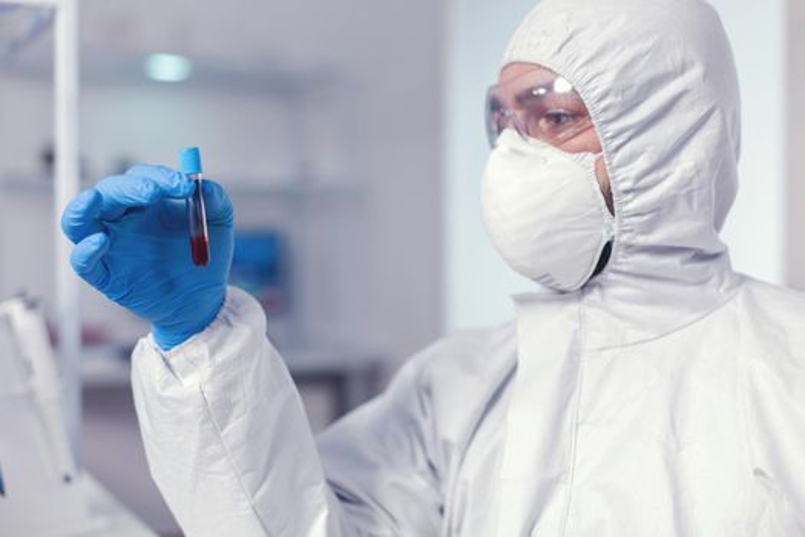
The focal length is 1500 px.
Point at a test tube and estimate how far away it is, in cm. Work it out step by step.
Position in the image: (195, 207)
Opposite edges: (189, 148), (203, 266)
Span in pixels = √((203 − 189)² + (266 − 148)²) = 119 px
True span ≈ 8.6 cm
Distance from the camera = focal length × true span ÷ span in pixels = 1500 × 8.6 ÷ 119 = 108.4 cm
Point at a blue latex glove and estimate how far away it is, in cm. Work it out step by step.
Position in the image: (152, 249)
Opposite edges: (97, 184), (212, 319)
Span in pixels = √((212 − 97)² + (319 − 184)²) = 177 px
True span ≈ 12.9 cm
Distance from the camera = focal length × true span ÷ span in pixels = 1500 × 12.9 ÷ 177 = 109.3 cm
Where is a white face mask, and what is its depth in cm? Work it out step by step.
Position in the image: (545, 210)
Opposite edges: (505, 131), (583, 284)
Span in pixels = √((583 − 505)² + (284 − 131)²) = 172 px
True span ≈ 13.9 cm
Distance from the camera = focal length × true span ÷ span in pixels = 1500 × 13.9 ÷ 172 = 121.2 cm
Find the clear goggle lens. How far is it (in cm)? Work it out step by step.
Position in the image: (535, 108)
Opposite edges: (486, 105), (589, 112)
Span in pixels = √((589 − 486)² + (112 − 105)²) = 103 px
True span ≈ 8.5 cm
Distance from the camera = focal length × true span ÷ span in pixels = 1500 × 8.5 ÷ 103 = 123.8 cm
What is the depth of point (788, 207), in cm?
152.9
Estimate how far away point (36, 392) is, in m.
1.329
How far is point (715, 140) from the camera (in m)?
1.216
